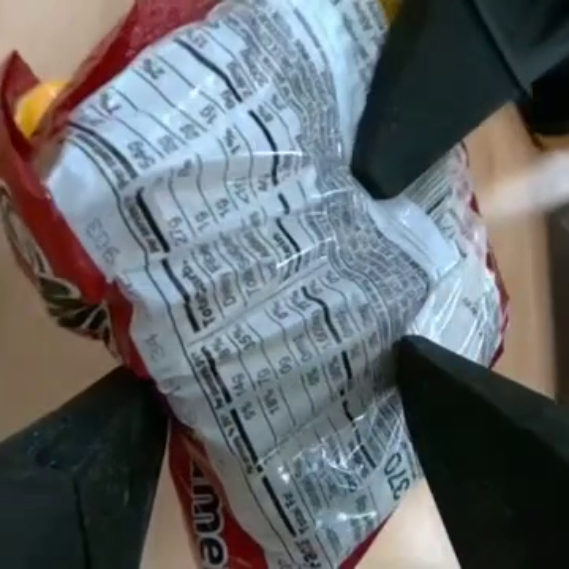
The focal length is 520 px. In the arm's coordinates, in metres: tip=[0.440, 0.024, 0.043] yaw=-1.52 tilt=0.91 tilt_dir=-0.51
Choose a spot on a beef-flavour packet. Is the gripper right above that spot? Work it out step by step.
Beef-flavour packet: pixel (214, 253)
Going straight down, the gripper lands at: (274, 372)
Gap right in the picture: about -0.027 m
Gap up in the picture: about 0.014 m
Picture right, in the arm's axes = (cos(yaw), sin(yaw)) = (cos(-1.52), sin(-1.52)) = (0.051, -0.999)
Picture up, in the arm's axes = (-sin(yaw), cos(yaw)) = (0.999, 0.051)
Move = gap right * picture right + gap up * picture up = -0.027 * (0.051, -0.999) + 0.014 * (0.999, 0.051) = (0.013, 0.028) m
New position = tip + move = (0.440, 0.024) + (0.013, 0.028) = (0.453, 0.052) m
Distance to move = sqrt(0.013^2 + 0.028^2) = 0.031 m
Lined up (within 0.02 m)? 0.031 >= 0.02, so no
